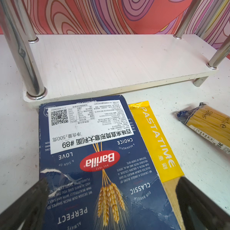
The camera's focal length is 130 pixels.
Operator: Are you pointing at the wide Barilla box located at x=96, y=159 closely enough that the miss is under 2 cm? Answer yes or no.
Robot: no
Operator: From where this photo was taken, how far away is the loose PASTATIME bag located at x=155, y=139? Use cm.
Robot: 23.6
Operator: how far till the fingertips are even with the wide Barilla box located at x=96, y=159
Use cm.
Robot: 5.6
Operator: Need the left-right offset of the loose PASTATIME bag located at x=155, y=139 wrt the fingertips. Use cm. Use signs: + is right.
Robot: 8.1
